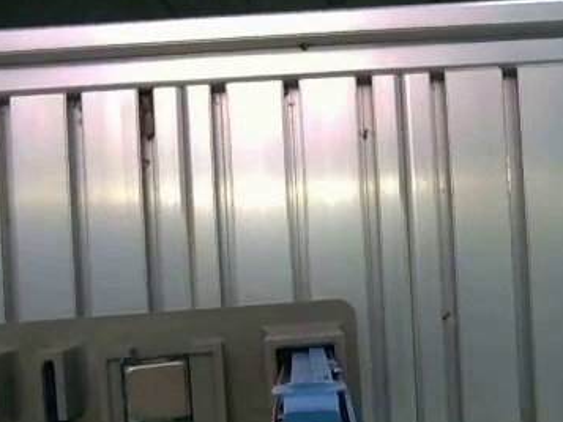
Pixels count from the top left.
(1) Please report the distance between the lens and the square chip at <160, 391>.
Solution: 0.318 meters.
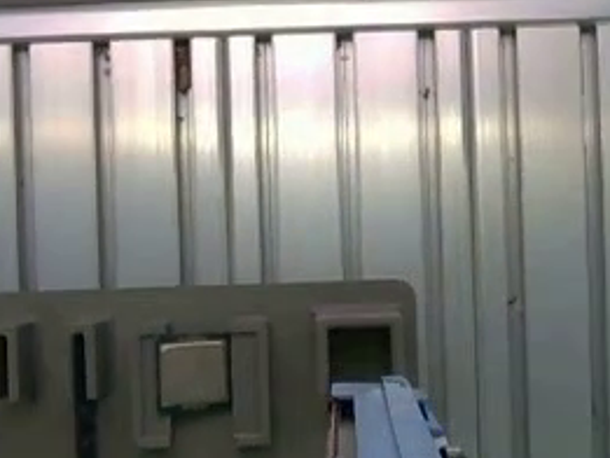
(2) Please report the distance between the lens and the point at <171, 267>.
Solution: 0.455 meters.
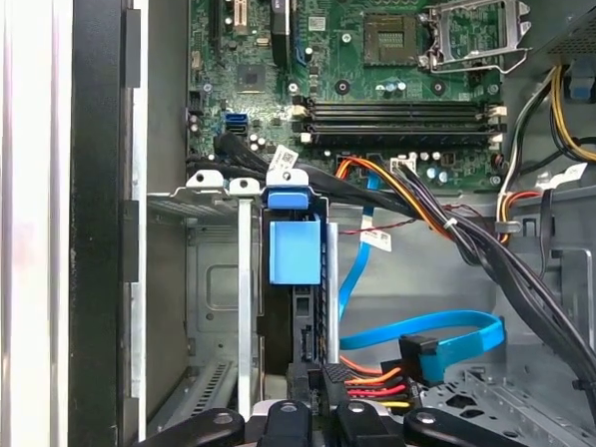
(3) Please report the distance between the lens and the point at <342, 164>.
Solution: 0.275 meters.
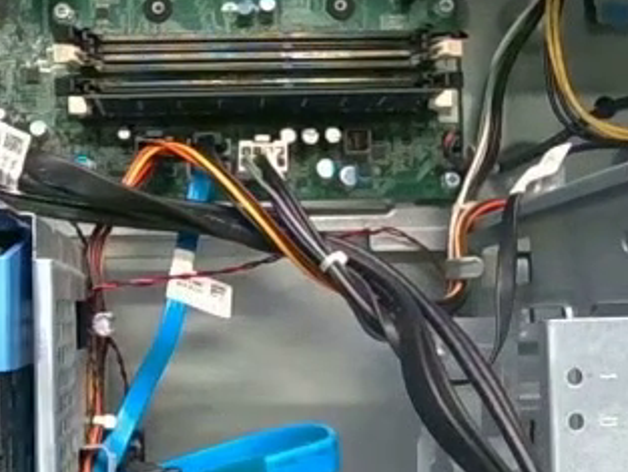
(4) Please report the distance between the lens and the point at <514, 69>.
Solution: 0.352 meters.
